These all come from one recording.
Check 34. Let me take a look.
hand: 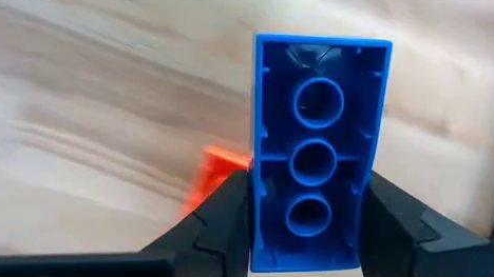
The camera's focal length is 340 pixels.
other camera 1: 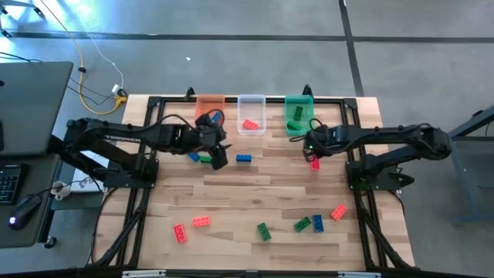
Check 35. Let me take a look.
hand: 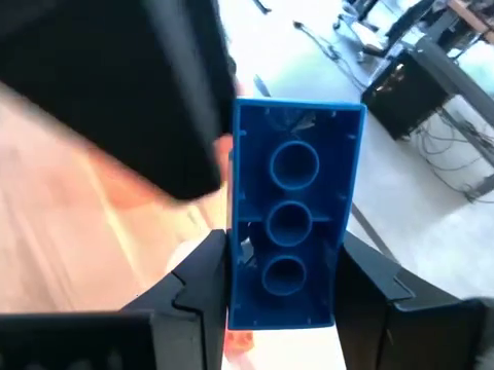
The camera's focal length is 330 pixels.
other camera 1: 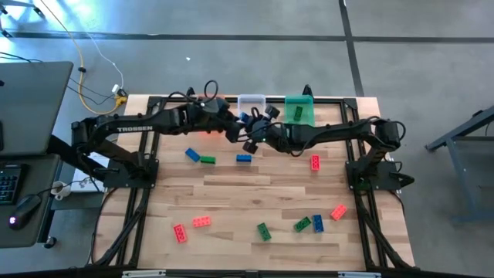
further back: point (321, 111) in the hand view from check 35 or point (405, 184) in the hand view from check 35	point (405, 184) in the hand view from check 35
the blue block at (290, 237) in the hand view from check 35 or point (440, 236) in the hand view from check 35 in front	the blue block at (290, 237) in the hand view from check 35
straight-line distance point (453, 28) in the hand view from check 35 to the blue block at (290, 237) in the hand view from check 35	350.8 cm
